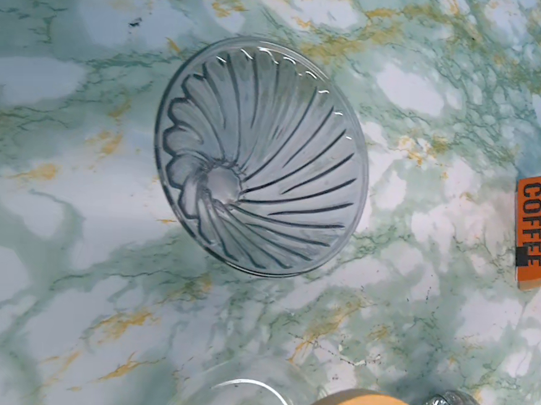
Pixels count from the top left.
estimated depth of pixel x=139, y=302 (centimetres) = 25.5
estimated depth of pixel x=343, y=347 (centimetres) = 30.5
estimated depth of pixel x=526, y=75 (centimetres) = 46.9
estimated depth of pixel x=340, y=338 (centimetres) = 30.5
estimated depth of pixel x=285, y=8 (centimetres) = 32.4
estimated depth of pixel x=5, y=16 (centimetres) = 25.1
